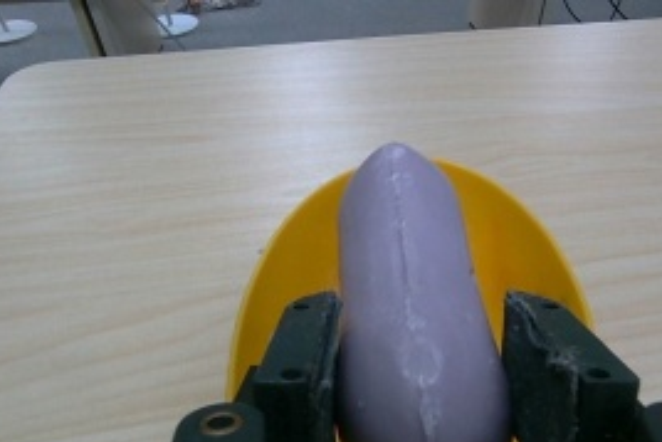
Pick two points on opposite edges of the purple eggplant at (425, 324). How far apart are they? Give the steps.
Real span ≈ 2.4 cm
Opposite edges: (344, 324), (487, 324)
Apparent span = 487 − 344 = 143 px
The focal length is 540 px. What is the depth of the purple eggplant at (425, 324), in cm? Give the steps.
Depth = focal length × real span ÷ apparent span = 540 × 2.4 ÷ 143 = 9.1 cm
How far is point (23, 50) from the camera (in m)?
1.944
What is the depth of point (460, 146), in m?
0.260
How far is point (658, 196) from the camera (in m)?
0.238
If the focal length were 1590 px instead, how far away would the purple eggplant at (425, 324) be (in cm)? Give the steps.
Depth = focal length × real span ÷ apparent span = 1590 × 2.4 ÷ 143 = 26.7 cm
